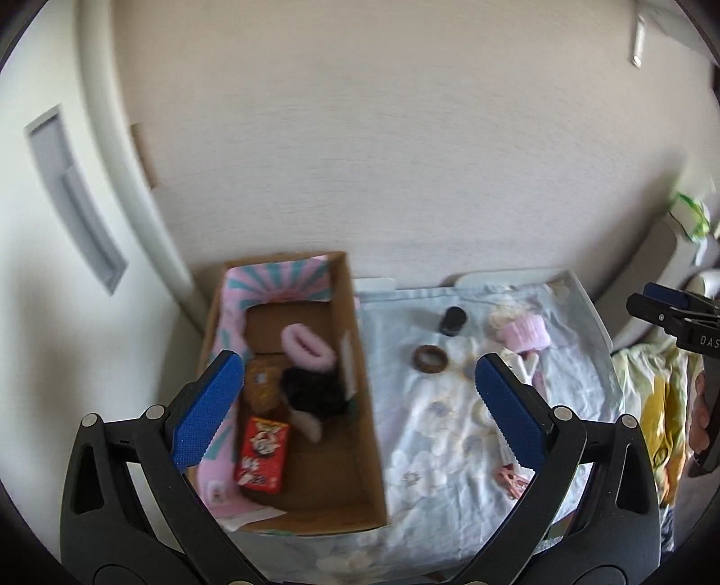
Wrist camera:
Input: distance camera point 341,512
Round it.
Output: 0.22 meters
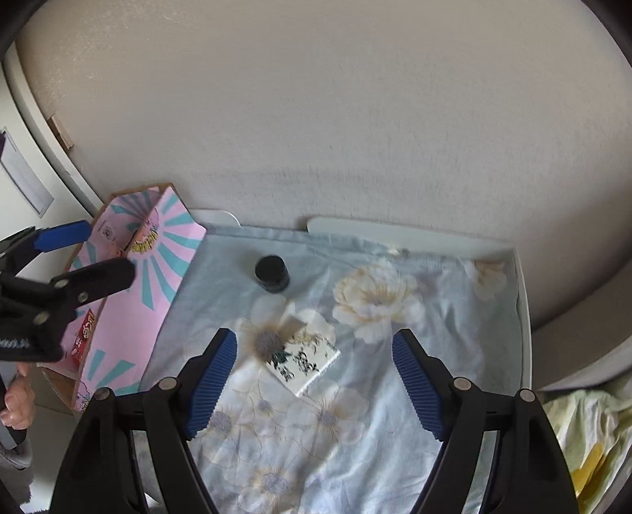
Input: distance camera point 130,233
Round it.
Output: 0.36 meters
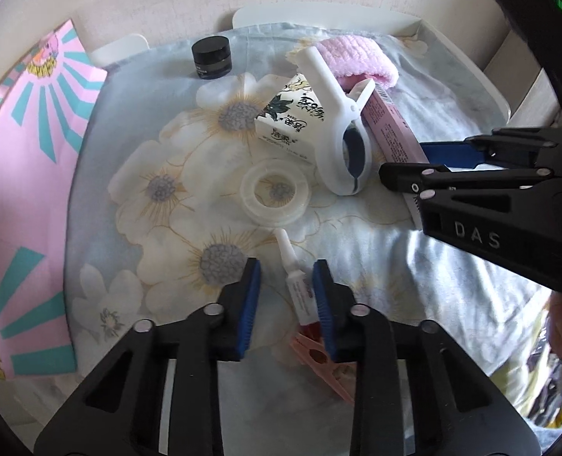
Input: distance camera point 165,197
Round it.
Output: 0.14 meters
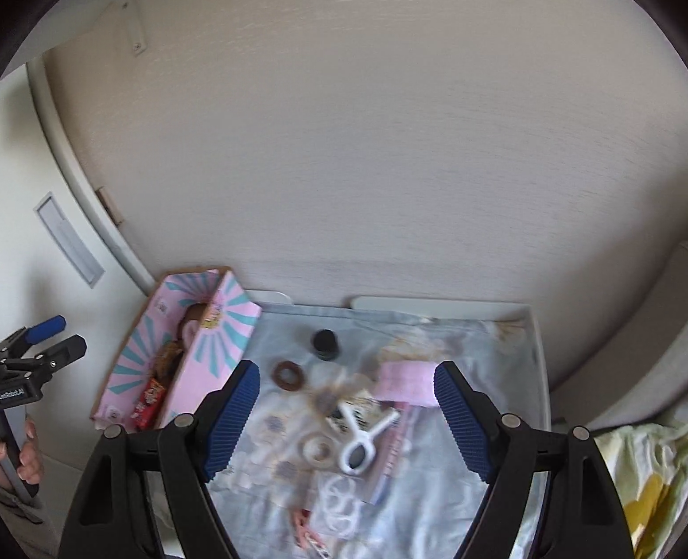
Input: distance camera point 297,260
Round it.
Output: 0.36 meters
